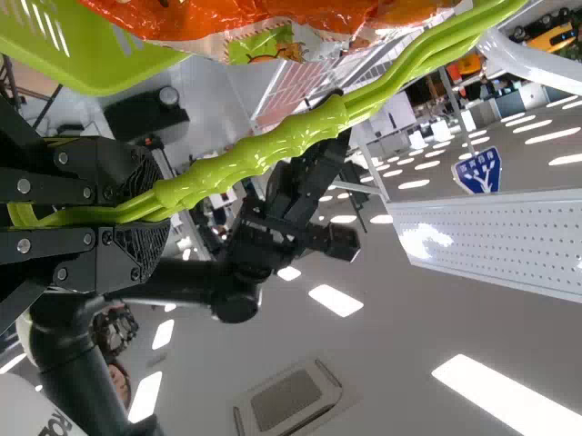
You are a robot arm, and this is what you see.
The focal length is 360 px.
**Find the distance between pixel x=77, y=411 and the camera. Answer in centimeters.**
around 48.5 cm

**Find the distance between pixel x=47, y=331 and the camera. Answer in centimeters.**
around 47.2 cm

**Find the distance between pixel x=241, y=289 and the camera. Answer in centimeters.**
around 50.4 cm

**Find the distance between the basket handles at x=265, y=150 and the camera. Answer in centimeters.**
around 15.5 cm

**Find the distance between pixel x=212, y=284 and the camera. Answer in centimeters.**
around 51.5 cm

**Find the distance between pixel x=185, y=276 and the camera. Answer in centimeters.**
around 52.4 cm

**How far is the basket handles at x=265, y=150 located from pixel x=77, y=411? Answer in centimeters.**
around 52.5 cm

